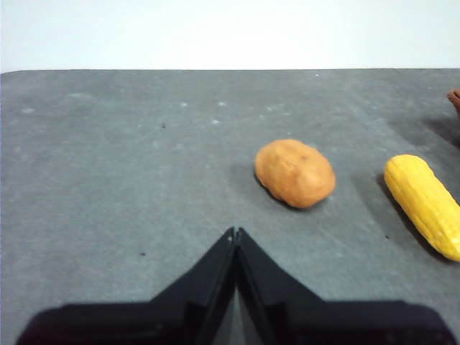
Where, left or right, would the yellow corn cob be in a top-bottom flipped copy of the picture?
Right.
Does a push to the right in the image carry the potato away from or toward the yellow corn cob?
Toward.
